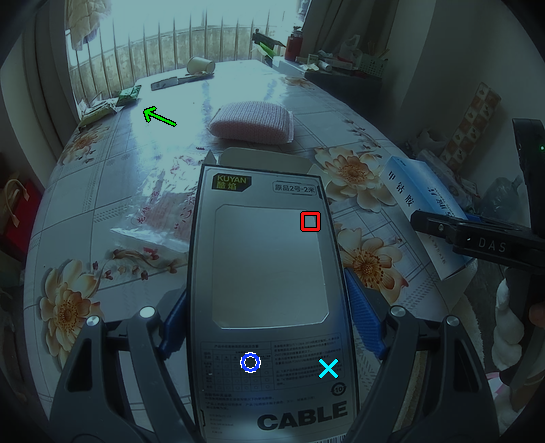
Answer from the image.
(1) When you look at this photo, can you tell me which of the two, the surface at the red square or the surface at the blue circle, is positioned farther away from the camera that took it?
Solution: The surface at the red square.
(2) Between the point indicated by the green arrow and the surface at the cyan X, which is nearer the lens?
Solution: The surface at the cyan X.
